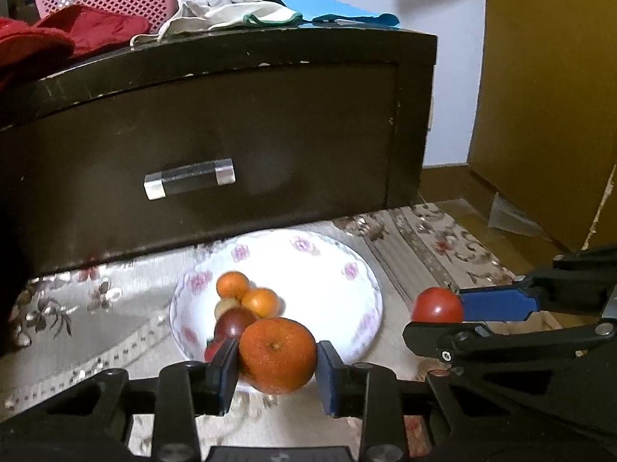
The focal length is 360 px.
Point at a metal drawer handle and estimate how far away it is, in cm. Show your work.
Location: (213, 173)
Endpoints: (144, 188), (234, 169)
Span in the image = sqrt((234 - 144)^2 + (188 - 169)^2) = 92 px
True span: about 8.8 cm
Depth = focal length * true span / span in the image = 360 * 8.8 / 92 = 34.4 cm
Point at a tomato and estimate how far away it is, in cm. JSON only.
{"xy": [436, 305], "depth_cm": 16.7}
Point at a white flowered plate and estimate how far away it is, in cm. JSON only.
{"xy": [327, 287], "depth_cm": 32.8}
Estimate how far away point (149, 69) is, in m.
0.262
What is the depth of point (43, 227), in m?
0.331
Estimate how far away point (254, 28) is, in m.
0.275
